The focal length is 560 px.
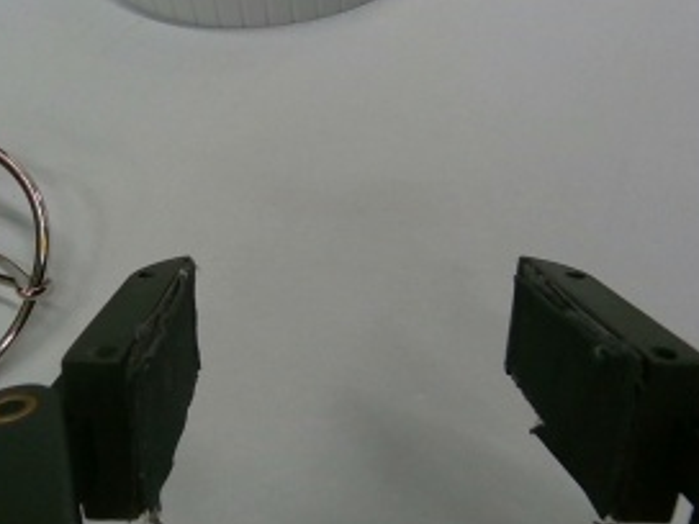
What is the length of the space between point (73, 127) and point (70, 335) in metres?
0.086

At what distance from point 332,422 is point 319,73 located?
0.133 m

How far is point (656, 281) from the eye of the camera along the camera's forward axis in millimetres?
166

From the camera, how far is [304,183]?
0.601ft

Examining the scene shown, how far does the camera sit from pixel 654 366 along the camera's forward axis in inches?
2.72

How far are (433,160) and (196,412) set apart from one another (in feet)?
0.360

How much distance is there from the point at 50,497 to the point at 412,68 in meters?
0.197

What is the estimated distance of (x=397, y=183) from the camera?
18.4 cm

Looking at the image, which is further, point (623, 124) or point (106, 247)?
point (623, 124)

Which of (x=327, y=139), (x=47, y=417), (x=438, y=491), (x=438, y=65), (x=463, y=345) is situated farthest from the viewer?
(x=438, y=65)

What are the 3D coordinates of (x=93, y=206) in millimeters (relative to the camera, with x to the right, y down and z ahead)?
(-84, -18, 177)

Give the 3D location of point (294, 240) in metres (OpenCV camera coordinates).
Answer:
(-0.017, -0.007, 0.171)

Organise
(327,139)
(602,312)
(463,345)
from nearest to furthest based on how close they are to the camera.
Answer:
(602,312) < (463,345) < (327,139)

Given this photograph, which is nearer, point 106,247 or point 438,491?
point 438,491

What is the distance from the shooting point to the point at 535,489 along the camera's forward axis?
13.5 cm

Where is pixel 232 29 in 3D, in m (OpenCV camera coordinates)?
(-0.049, -0.096, 0.227)

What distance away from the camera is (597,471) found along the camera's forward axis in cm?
7.8

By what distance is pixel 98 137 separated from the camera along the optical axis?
194mm

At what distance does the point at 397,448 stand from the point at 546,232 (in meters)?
0.081

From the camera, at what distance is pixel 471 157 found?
190 mm

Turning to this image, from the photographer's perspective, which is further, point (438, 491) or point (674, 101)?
point (674, 101)

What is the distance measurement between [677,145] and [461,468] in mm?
134

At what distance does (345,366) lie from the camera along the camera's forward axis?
0.491 feet
